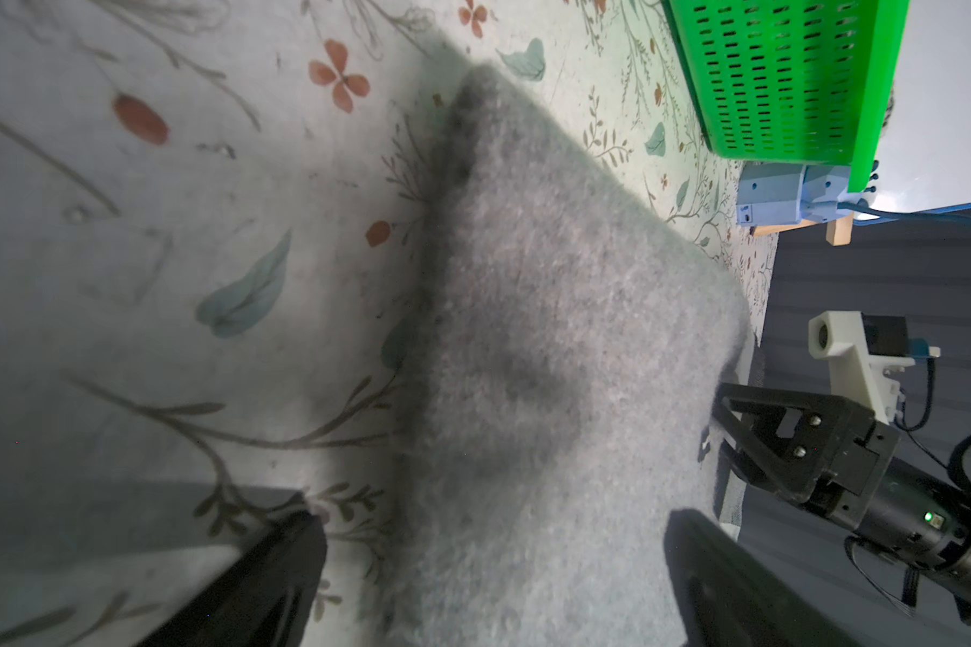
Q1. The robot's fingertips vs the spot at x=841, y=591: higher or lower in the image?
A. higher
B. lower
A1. A.

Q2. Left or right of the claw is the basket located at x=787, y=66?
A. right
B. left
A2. A.

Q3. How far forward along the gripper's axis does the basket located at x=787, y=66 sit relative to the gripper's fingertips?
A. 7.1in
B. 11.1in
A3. A.

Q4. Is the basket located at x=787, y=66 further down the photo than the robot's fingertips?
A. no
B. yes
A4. A.

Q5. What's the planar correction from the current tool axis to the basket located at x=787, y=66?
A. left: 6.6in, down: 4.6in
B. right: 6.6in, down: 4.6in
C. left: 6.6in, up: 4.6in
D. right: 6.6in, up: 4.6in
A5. D.

